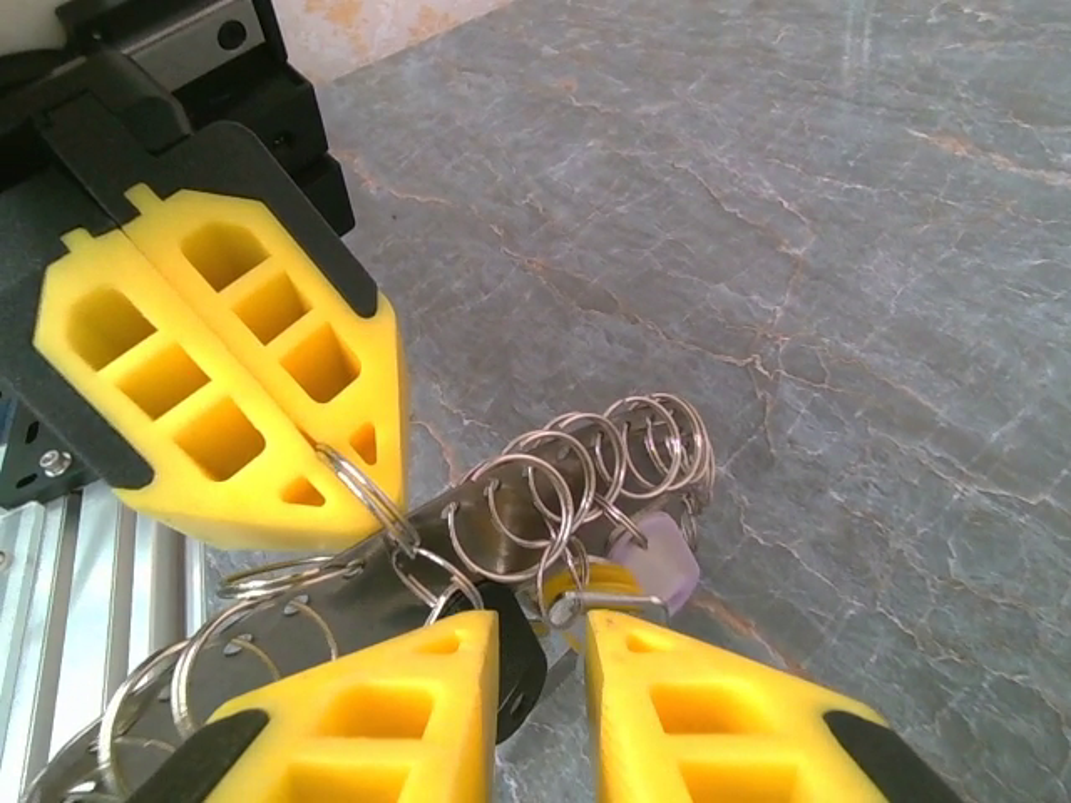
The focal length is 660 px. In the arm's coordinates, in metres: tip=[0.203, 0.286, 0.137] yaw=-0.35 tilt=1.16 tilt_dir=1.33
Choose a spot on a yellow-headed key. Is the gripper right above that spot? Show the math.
Yellow-headed key: at (613, 583)
Where the gripper would land: (648, 786)
Error right in the picture ≈ 0.006 m (as if seen from straight overhead; perspective puts the point's pixel left of the landing spot)
Error up in the picture ≈ 0.024 m
Picture right, in the arm's axes = (cos(yaw), sin(yaw)) = (cos(-0.35), sin(-0.35)) = (0.939, -0.343)
Picture up, in the arm's axes = (-sin(yaw), cos(yaw)) = (0.343, 0.939)
Move = error right * picture right + error up * picture up = 0.006 * (0.939, -0.343) + 0.024 * (0.343, 0.939) = (0.014, 0.020) m
Goal = tip + move = (0.203, 0.286) + (0.014, 0.020) = (0.217, 0.306) m
Length of the move = sqrt(0.014^2 + 0.020^2) = 0.024 m
Lined up (within 0.02 m)? 0.024 >= 0.02, so no
